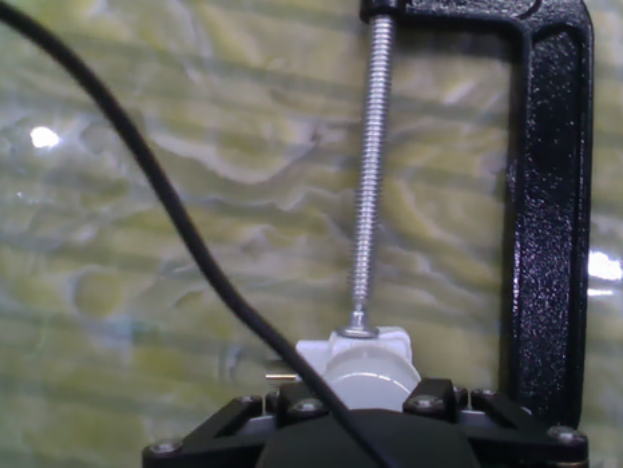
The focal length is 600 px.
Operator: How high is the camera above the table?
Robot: 34.7 cm.
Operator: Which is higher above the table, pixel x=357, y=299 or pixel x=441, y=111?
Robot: Pixel x=357, y=299.
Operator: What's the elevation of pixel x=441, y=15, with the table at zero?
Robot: 1.5 cm.
